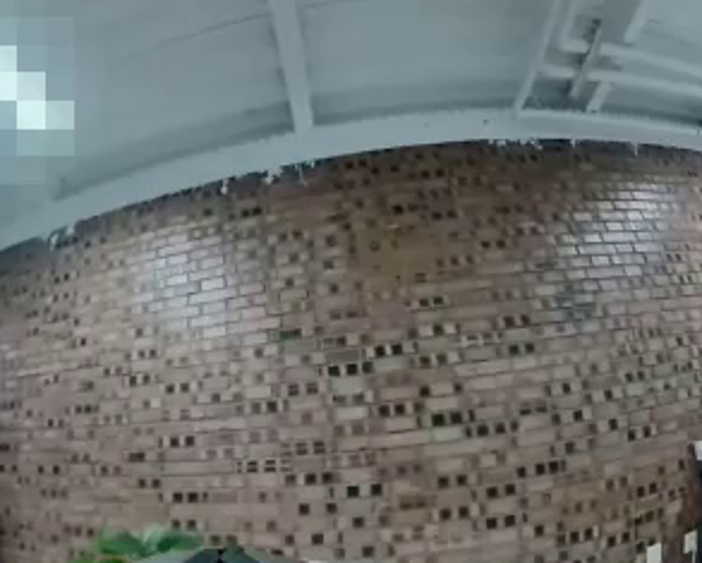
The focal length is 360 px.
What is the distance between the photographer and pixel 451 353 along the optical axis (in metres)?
1.856

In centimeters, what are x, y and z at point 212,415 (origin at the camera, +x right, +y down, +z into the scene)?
(-67.7, 67.2, 163.7)

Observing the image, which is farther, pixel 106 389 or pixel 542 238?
pixel 542 238

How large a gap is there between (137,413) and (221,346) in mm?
611

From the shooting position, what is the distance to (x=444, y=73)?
2.690 meters

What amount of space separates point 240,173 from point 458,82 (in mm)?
1768

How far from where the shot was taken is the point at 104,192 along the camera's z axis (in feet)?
7.527

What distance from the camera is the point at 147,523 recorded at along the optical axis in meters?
1.354

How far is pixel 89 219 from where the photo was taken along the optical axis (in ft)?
7.228

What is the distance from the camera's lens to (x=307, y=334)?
185.4 cm

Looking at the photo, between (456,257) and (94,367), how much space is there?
2182 mm

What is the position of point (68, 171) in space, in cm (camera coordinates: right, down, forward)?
(-220.2, -105.4, 239.0)

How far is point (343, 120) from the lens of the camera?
9.451 feet

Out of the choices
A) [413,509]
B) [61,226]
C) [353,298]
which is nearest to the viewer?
[413,509]

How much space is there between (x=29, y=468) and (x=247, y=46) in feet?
9.902

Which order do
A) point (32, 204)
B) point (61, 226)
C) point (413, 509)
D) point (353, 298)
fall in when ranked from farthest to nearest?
point (32, 204)
point (61, 226)
point (353, 298)
point (413, 509)

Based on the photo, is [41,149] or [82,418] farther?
[41,149]

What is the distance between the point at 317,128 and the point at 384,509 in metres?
2.364

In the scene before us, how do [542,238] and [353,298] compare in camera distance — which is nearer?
[353,298]

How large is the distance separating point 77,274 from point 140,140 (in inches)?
45.79

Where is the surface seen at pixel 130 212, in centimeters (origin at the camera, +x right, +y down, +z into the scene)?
(-147.4, -55.5, 222.5)

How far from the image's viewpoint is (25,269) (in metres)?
2.009

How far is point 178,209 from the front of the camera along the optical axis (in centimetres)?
222.5
